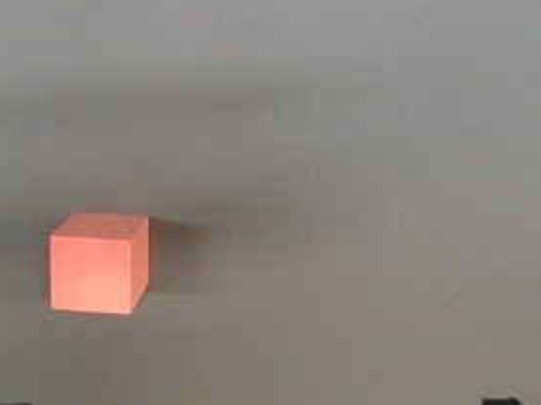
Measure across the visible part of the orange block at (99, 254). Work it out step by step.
Physical size ≈ 7.9 cm
Opposite edges: (99, 214), (99, 312)
Size in pixels = 312 − 214 = 98 px
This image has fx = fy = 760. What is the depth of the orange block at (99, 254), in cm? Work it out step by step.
Depth = focal length × physical size ÷ size in pixels = 760 × 7.9 ÷ 98 = 61.3 cm
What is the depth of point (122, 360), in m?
0.66
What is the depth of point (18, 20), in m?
0.59
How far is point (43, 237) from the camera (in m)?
0.64
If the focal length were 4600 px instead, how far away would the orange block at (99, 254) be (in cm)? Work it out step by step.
Depth = focal length × physical size ÷ size in pixels = 4600 × 7.9 ÷ 98 = 370.8 cm
